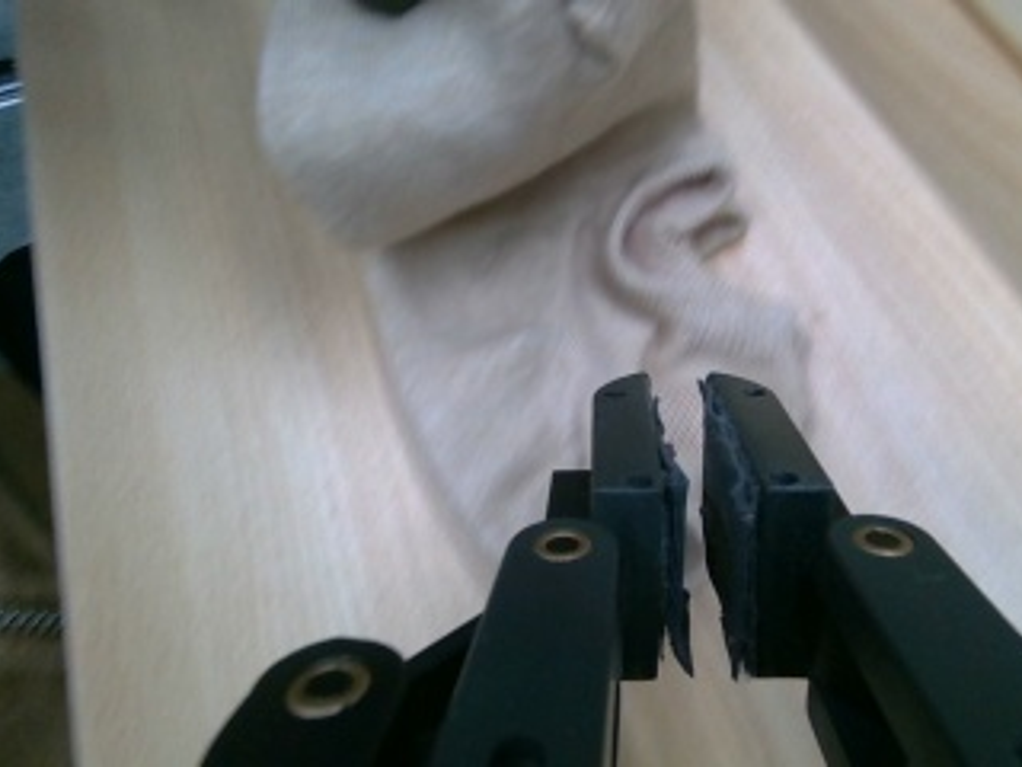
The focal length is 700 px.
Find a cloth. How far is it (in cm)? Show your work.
Position in the image: (512, 266)
Opposite edges: (372, 287), (715, 147)
Apparent span = √((715 - 372)² + (287 - 147)²) = 370 px
Real span ≈ 8.7 cm
Distance from the camera = focal length × real span / apparent span = 700 × 8.7 / 370 = 16.5 cm
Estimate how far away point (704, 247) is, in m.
0.157
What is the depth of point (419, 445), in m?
0.141
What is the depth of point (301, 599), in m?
0.129
